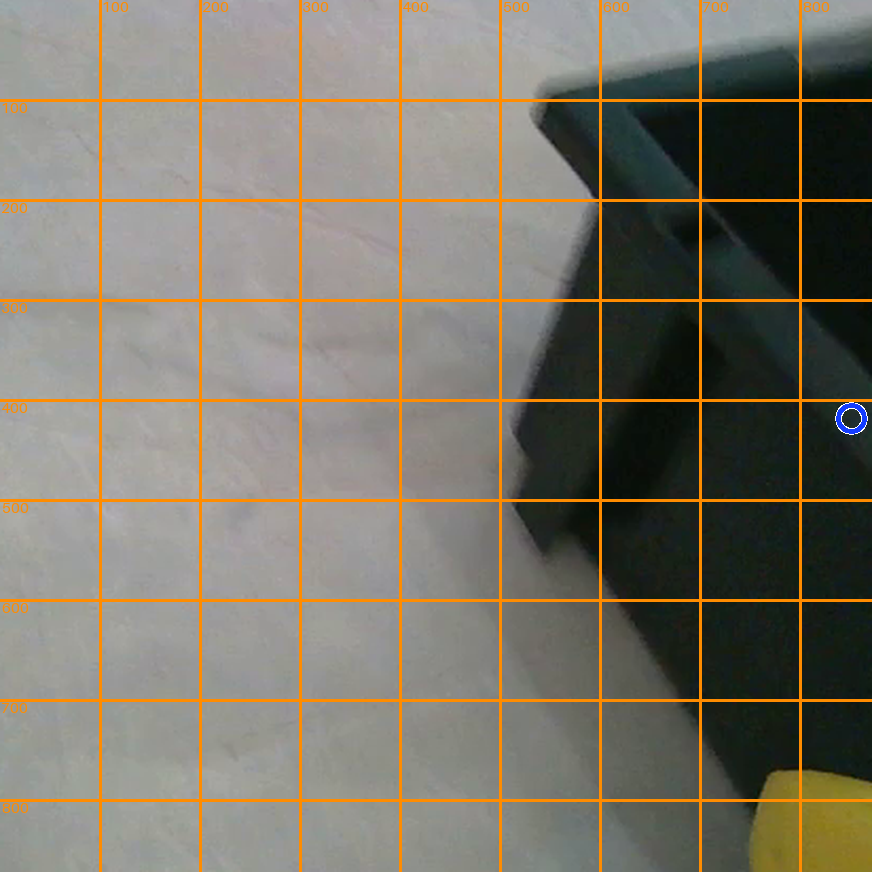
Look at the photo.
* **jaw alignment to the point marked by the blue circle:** 5.7 cm right and 4.1 cm up
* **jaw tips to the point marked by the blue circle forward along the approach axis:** 1.9 cm
